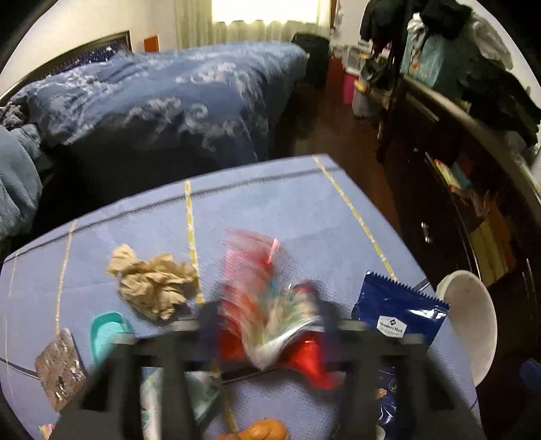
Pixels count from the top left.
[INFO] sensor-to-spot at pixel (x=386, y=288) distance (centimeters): 13
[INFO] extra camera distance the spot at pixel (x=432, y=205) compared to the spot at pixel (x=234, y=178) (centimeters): 36
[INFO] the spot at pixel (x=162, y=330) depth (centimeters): 12
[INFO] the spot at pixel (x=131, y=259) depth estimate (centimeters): 12
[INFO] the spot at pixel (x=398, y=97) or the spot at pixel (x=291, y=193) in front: spot at pixel (x=291, y=193)
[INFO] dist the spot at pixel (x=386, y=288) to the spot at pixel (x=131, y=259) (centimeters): 18
